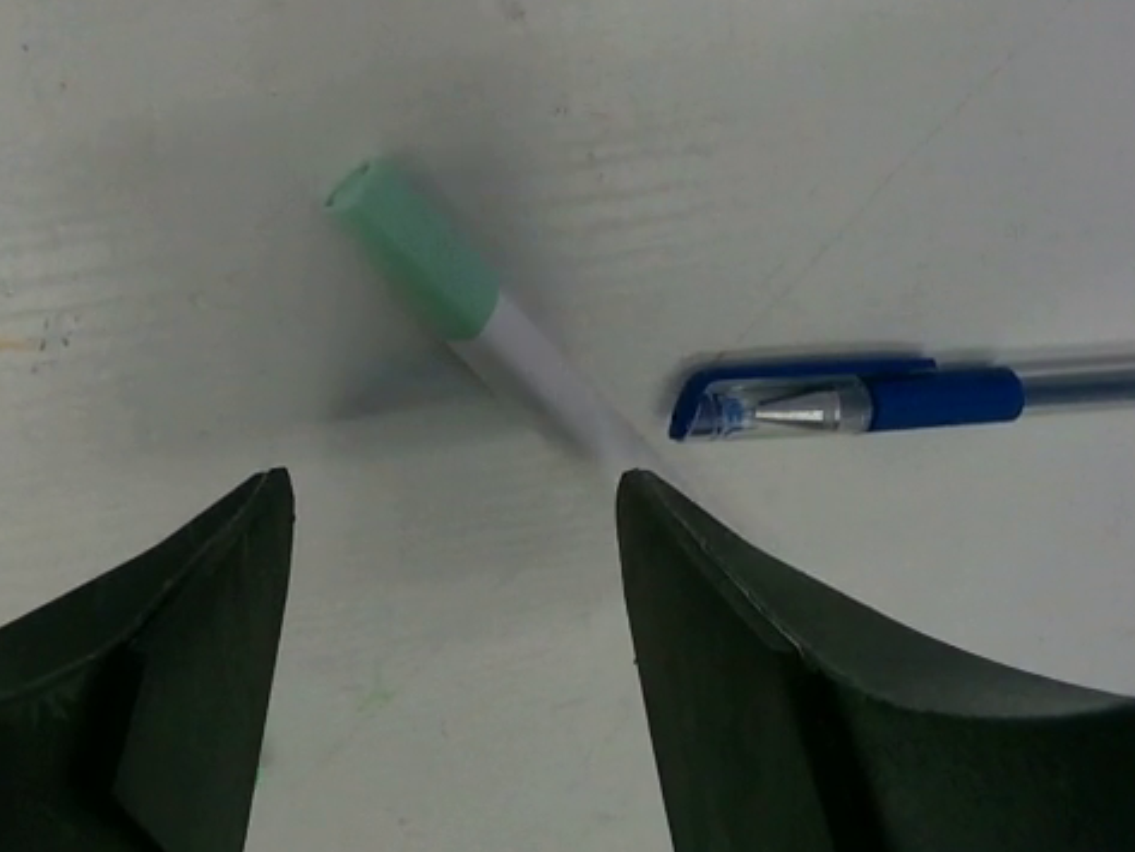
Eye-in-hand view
If you measured the green cap with a tape, what would you get along its longest side? Measure in cm.
Answer:
3.1 centimetres
The green cap — how wide is it in reality? Measure in cm.
Answer:
1.3 centimetres
Report the depth value at the green cap. Measure in cm.
Answer:
14.7 centimetres
